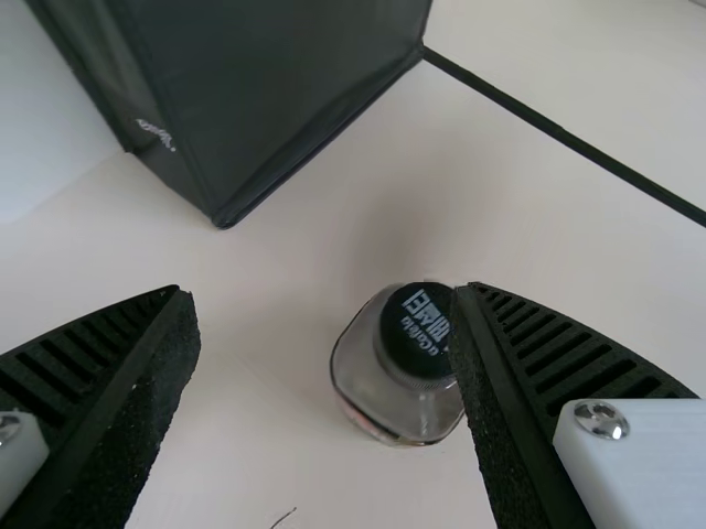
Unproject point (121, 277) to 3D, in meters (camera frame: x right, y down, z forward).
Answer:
(-0.180, 0.015, 0.334)

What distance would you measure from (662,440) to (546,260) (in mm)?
315

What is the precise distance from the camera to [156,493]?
0.273 m

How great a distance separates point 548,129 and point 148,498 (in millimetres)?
447

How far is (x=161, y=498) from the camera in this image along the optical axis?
0.272 meters

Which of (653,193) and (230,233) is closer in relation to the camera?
(230,233)

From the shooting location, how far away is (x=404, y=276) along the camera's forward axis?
0.344 m

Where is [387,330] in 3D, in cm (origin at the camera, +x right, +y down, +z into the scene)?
(1.4, 3.0, 17.9)

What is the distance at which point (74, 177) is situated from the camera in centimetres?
37.0

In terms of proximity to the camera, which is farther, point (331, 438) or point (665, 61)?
point (665, 61)

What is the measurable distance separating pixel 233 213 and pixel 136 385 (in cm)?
28.3

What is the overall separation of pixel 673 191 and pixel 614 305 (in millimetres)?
139

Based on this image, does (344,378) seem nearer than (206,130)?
Yes

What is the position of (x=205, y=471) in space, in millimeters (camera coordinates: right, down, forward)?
(-96, 140, 280)

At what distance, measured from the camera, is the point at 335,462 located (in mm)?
285

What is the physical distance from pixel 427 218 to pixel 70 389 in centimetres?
31.6

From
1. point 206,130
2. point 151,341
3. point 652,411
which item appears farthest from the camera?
point 206,130

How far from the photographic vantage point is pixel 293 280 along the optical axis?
33.9 cm

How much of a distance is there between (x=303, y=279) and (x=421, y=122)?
19.3cm

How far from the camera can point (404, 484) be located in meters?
0.281

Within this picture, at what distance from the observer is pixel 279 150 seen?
352 mm

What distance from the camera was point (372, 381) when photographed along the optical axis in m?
0.185

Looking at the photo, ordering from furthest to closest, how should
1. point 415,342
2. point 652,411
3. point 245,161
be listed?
point 245,161 → point 415,342 → point 652,411
